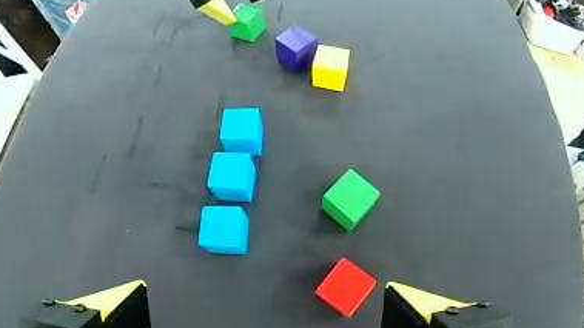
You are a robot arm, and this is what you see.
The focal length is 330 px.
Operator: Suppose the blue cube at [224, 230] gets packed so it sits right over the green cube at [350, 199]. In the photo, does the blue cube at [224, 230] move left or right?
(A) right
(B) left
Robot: A
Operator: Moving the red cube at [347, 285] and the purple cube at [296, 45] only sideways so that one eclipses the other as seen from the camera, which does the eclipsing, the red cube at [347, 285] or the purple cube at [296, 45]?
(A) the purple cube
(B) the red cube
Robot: B
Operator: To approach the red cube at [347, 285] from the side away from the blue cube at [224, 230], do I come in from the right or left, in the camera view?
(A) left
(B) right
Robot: B
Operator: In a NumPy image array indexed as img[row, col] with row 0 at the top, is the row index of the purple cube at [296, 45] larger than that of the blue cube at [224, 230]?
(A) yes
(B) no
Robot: B
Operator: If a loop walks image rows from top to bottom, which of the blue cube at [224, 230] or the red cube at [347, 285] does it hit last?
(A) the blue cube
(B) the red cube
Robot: B
